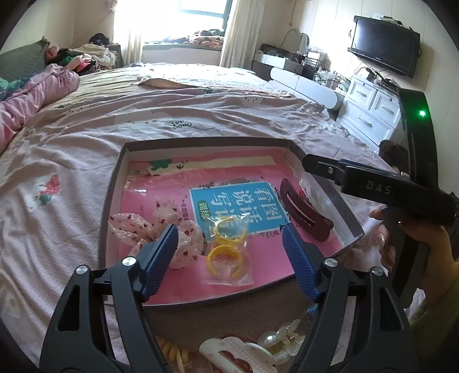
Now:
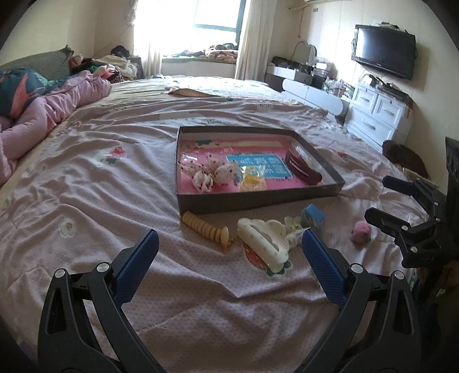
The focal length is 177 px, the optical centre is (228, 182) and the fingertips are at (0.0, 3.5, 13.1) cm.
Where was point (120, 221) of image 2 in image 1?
[47, 314]
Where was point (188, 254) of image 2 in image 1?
out of view
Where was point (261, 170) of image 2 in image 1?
[242, 224]
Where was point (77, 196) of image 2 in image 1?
[11, 260]
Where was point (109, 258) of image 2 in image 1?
out of view
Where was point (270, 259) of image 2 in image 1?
out of view
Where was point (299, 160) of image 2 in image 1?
[302, 199]
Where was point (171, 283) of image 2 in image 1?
out of view
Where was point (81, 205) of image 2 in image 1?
[15, 277]
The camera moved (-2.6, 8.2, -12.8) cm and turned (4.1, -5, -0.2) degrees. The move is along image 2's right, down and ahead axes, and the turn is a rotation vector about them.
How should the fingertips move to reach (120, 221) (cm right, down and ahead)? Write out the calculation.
Match in image 1: (47, 314)
Lens distortion: too large to triangulate
Depth by eye ≈ 19.1 cm
Right of the camera ≈ -13.9 cm
Down from the camera ≈ 4.9 cm
From the fingertips = (right, down, depth) - fingertips = (-13.9, 4.9, 19.1) - (0.0, 3.5, 13.1) = (-13.9, 1.4, 6.0) cm
If I closed now, would that point be between the fingertips? no
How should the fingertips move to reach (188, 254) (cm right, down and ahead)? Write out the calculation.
Match in image 1: out of view, so can't triangulate
Depth by eye ≈ 18.1 cm
Right of the camera ≈ -4.5 cm
Down from the camera ≈ 7.9 cm
From the fingertips = (right, down, depth) - fingertips = (-4.5, 7.9, 18.1) - (0.0, 3.5, 13.1) = (-4.5, 4.4, 5.0) cm
If I closed now, would that point be between the fingertips? no
